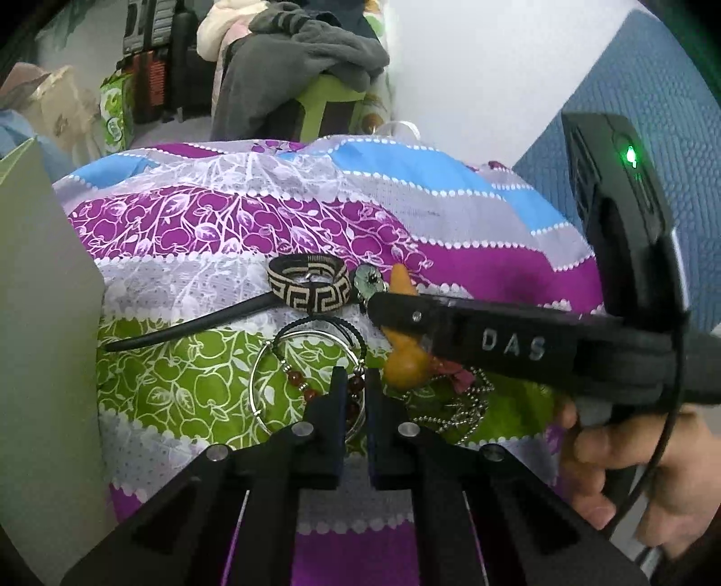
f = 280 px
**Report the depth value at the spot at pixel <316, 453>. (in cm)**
roughly 6.9 cm

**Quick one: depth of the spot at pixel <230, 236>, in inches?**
roughly 6.3 in

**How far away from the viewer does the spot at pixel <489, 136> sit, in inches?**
roughly 16.4 in

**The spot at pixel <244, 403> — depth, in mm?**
roughly 118 mm

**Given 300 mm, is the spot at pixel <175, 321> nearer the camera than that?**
yes

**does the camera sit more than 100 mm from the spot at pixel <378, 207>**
yes

